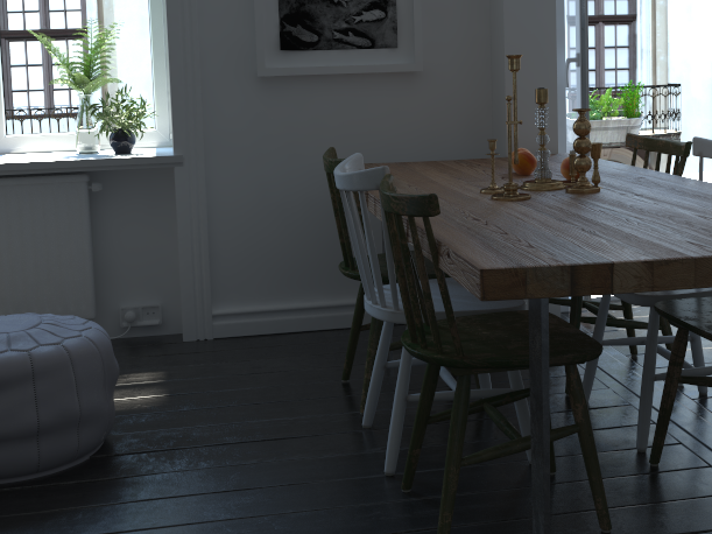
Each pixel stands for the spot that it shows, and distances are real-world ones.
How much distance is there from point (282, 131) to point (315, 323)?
0.82 meters

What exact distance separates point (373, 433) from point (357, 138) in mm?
1522

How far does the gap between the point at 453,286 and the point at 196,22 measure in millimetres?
1705

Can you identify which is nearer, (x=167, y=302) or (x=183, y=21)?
(x=183, y=21)

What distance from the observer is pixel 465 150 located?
4.35 meters

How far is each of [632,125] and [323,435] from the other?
3674 mm

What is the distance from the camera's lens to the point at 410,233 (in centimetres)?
254

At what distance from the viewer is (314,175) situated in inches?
168

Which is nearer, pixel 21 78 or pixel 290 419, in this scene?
pixel 290 419

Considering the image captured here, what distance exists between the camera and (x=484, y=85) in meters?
4.31

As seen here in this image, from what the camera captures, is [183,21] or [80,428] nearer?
[80,428]

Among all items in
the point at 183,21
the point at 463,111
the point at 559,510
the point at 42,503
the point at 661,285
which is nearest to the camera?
the point at 661,285

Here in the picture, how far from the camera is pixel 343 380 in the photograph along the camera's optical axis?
367 centimetres

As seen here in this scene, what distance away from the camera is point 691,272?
1985 millimetres

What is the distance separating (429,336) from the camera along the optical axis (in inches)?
99.3

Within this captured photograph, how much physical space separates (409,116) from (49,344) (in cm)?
193

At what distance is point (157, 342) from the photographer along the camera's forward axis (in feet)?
14.1

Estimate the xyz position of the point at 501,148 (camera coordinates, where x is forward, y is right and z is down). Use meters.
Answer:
(4.24, 0.61, -0.49)

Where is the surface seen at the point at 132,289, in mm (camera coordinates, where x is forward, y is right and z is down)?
(4357, -935, 90)

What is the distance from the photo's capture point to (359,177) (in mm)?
2715

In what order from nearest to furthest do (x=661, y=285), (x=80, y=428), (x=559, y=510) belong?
(x=661, y=285), (x=559, y=510), (x=80, y=428)

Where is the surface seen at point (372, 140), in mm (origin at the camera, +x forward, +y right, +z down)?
(4283, 68, -532)

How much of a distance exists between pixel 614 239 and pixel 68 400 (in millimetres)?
1583
